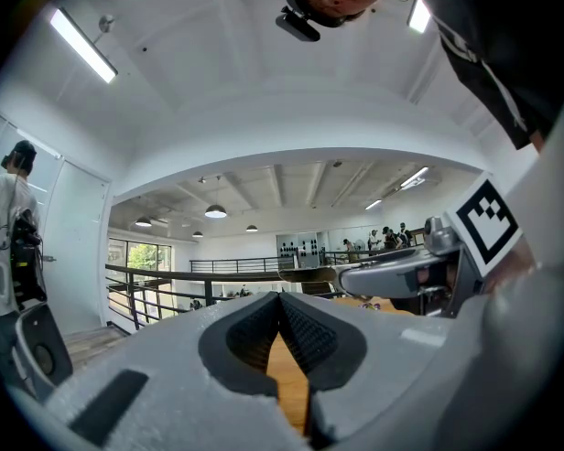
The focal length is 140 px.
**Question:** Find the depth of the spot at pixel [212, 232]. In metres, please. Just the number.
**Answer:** 6.3

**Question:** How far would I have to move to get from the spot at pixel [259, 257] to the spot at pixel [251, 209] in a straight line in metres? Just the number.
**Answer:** 2.3

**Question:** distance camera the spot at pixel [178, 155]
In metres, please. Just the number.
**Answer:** 1.4

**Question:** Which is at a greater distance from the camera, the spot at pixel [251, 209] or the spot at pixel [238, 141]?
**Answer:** spot at pixel [251, 209]

